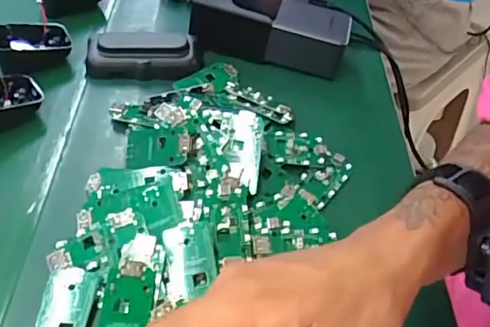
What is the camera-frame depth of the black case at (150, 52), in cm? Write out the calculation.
Edges: (86, 55), (200, 55)
Real span parallel to the image plane ≈ 10.9 cm
Span in the image = 200 − 86 = 114 px
Focal length ≈ 520 px
Distance from the camera = focal length × real span ÷ span in the image = 520 × 10.9 ÷ 114 = 49.7 cm
